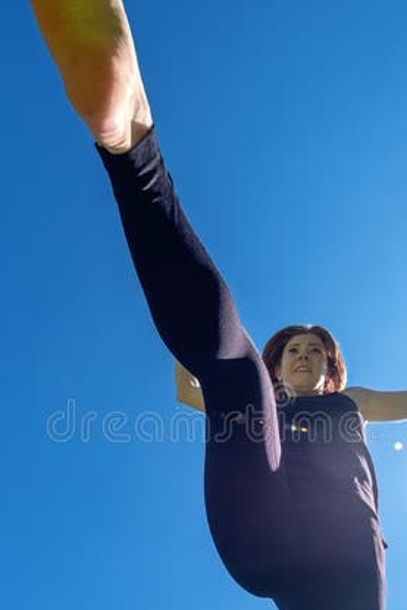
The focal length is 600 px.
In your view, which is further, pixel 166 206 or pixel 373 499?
pixel 373 499

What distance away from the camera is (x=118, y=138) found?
1426 mm

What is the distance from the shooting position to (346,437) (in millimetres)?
2261

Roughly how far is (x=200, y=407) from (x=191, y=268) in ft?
5.23

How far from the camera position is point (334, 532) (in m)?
1.73

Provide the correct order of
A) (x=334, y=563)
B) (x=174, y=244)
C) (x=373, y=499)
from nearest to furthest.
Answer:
(x=174, y=244)
(x=334, y=563)
(x=373, y=499)

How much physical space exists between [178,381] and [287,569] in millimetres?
1427

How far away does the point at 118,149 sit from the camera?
4.69 ft

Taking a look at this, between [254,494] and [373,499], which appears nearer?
[254,494]

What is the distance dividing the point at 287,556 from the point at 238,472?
32cm

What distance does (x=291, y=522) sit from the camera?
5.16 feet

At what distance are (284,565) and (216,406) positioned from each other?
51 centimetres

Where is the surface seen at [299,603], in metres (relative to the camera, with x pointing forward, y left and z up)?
(1.67, -0.29, -0.89)

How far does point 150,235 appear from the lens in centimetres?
139

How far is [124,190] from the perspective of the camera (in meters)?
1.41

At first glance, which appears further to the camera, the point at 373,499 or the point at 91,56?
the point at 373,499

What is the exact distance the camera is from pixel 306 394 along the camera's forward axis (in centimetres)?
268

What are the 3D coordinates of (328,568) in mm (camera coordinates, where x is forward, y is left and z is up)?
(1652, -369, -769)

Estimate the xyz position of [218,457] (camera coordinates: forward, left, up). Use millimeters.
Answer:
(1472, -40, -388)

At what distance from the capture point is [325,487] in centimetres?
186

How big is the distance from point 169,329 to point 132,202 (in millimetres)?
294

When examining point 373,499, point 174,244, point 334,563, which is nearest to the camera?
point 174,244

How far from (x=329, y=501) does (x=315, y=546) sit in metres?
0.20
